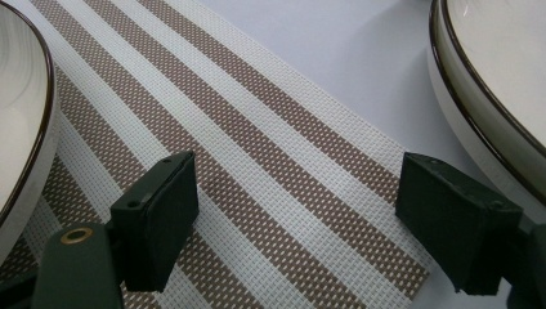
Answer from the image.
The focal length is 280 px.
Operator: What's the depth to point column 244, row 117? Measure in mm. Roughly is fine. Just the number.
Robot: 122
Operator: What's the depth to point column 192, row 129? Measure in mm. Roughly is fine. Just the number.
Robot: 119
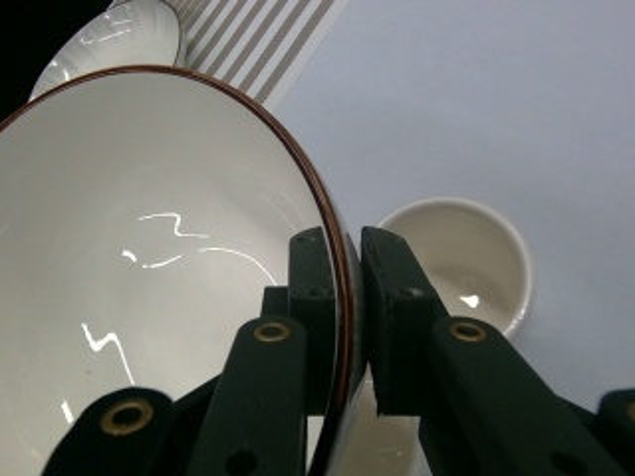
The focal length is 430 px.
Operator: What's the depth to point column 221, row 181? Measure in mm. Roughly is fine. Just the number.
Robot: 160
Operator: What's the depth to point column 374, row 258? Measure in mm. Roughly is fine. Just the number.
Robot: 92
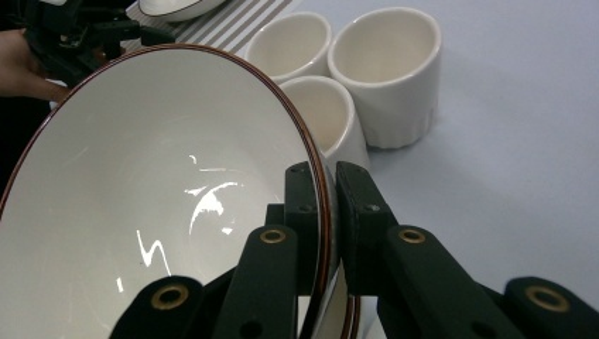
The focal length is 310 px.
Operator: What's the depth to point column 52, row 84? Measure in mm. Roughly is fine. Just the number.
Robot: 330
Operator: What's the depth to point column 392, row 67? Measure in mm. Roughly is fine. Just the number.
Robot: 218
